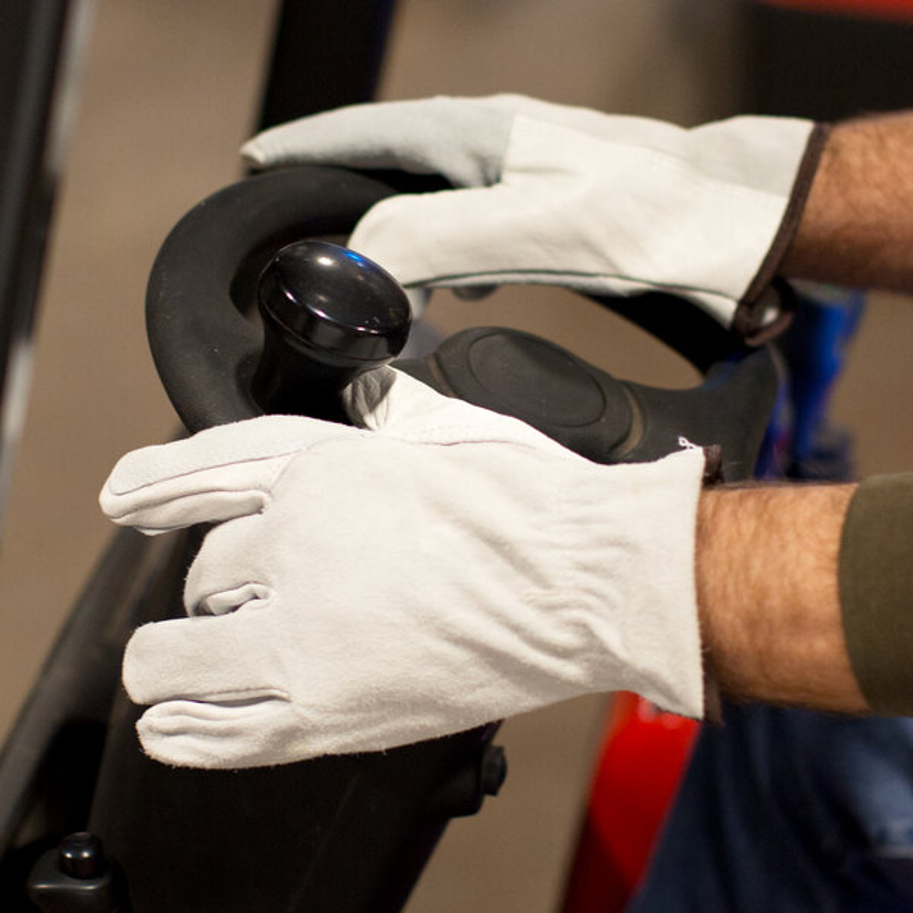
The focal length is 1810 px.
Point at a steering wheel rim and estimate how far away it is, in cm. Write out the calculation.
Pixel: (260, 230)
Edge pixels: (151, 280), (744, 349)
Size in the image = √((744 − 151)² + (349 − 280)²) = 597 px
Physical size ≈ 23.9 cm
Depth = focal length × physical size ÷ size in the image = 1810 × 23.9 ÷ 597 = 72.5 cm
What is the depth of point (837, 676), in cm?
63.8
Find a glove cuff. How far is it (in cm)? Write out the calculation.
Pixel: (639, 578)
Edge pixels: (627, 466), (652, 700)
Size in the image = √((652 − 627)² + (700 − 466)²) = 235 px
Physical size ≈ 8.3 cm
Depth = focal length × physical size ÷ size in the image = 1810 × 8.3 ÷ 235 = 63.9 cm
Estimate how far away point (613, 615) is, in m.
0.64
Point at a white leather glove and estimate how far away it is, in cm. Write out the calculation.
Pixel: (402, 580)
Edge pixels: (137, 630), (690, 557)
Size in the image = √((690 − 137)² + (630 − 557)²) = 558 px
Physical size ≈ 19.6 cm
Depth = focal length × physical size ÷ size in the image = 1810 × 19.6 ÷ 558 = 63.6 cm
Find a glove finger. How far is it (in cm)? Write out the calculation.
Pixel: (396, 140)
Edge pixels: (241, 149), (505, 137)
Size in the image = √((505 − 241)² + (149 − 137)²) = 264 px
Physical size ≈ 11.7 cm
Depth = focal length × physical size ÷ size in the image = 1810 × 11.7 ÷ 264 = 80.2 cm
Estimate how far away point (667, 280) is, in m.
0.80
